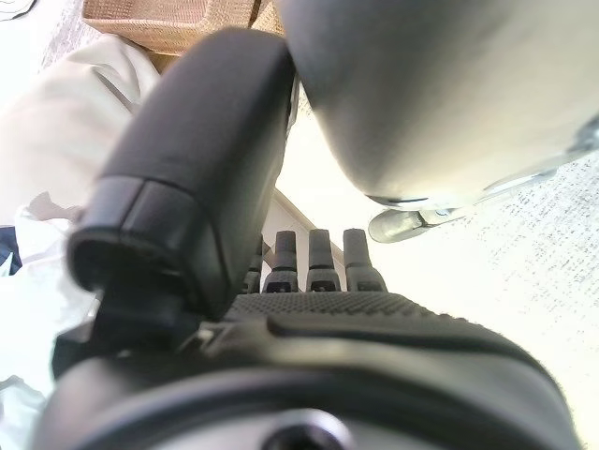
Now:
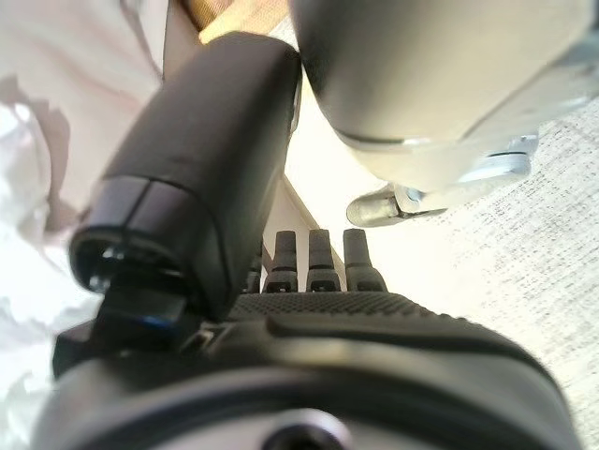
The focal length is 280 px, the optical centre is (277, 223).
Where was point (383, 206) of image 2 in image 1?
[404, 219]
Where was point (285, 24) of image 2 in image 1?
hidden
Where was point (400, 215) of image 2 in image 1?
[424, 225]
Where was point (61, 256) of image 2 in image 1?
hidden
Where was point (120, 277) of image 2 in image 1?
on the gripper
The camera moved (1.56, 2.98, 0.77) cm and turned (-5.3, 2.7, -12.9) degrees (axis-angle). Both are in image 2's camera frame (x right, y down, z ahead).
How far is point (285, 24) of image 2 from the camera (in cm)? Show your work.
In image 1: hidden, so can't triangulate
Estimated depth: about 69.8 cm
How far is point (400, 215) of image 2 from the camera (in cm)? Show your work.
In image 1: (424, 225)
Lens distortion: small
Corrected for the turn = (424, 225) rotated by (5.3, -2.7, 12.9) degrees = (406, 230)
Parallax in y = 230 - 215 = 15 px
Pixels from centre = 230 - 223 = 7 px
Depth = (focal length * move down - pixels from centre * move ahead) / parallax = (280 * 2.98 - 7 * 0.77) / 15 = (834.4 - 5.39) / 15 = 829.01 / 15 = 55.3 cm
